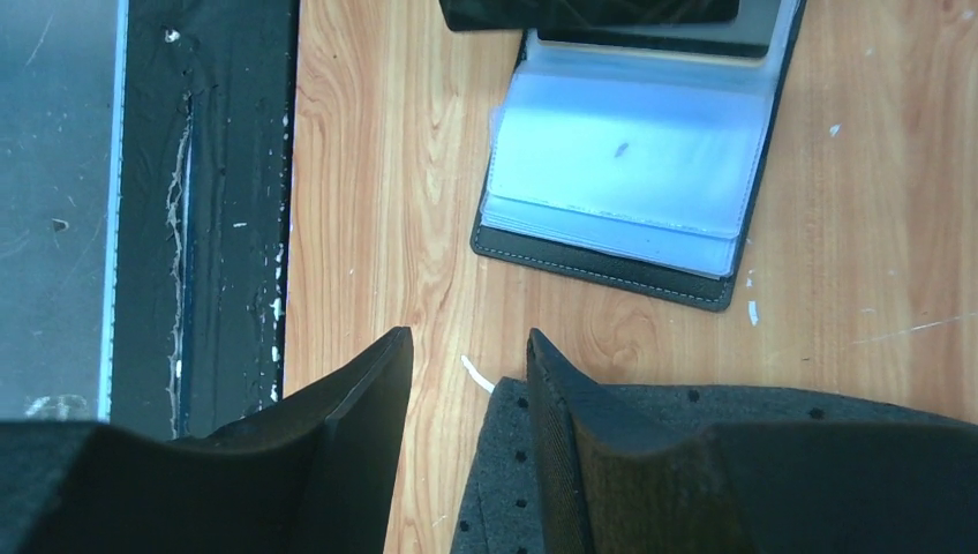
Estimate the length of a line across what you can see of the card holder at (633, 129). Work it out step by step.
True size ≈ 9.6 cm
Edges: (508, 94), (765, 157)
Size in pixels = √((765 - 508)² + (157 - 94)²) = 265 px
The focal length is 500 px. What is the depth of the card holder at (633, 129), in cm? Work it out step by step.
Distance = focal length × true size / size in pixels = 500 × 9.6 / 265 = 18.1 cm
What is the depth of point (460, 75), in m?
0.225
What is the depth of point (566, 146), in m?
0.189
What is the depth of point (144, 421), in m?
0.277
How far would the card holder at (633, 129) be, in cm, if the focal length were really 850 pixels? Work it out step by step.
Distance = focal length × true size / size in pixels = 850 × 9.6 / 265 = 30.8 cm
